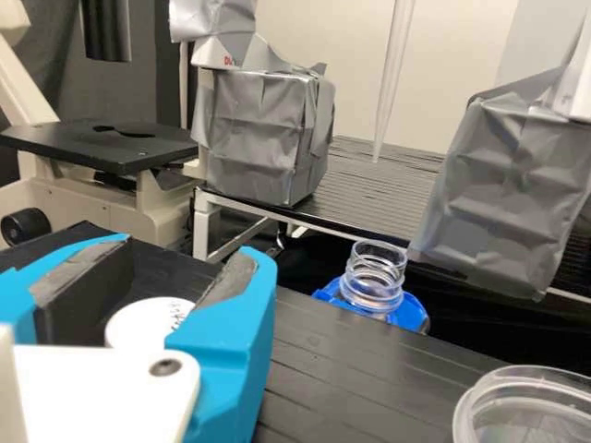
how about the spot at (162, 38), is it farther than 600mm from the camera
(Y/N) Answer: Y
Can you tell how far the spot at (521, 188) is from the camera? Answer: 267mm
How far is the spot at (291, 178) away from the spot at (521, 188)? Answer: 175mm
the spot at (589, 219) further than 100mm from cam
(Y/N) Answer: Y
Is the spot at (560, 89) less than 390mm away from where the picture was taken? (Y/N) Answer: Y
Compute the norm of the vector from the spot at (454, 297) to the spot at (589, 219). Answer: 114mm
How far apart are the spot at (162, 38) and the spot at (431, 281) in real space, point to point? Answer: 1084mm
